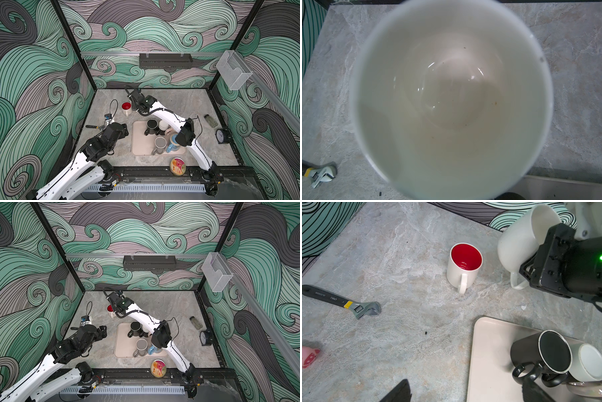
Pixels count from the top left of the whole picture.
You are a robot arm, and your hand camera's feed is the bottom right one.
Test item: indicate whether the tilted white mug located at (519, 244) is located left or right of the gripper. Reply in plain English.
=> Right.
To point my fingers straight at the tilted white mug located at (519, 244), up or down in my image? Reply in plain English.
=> Up, in the image.
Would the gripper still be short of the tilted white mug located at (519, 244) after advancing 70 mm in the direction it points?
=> yes
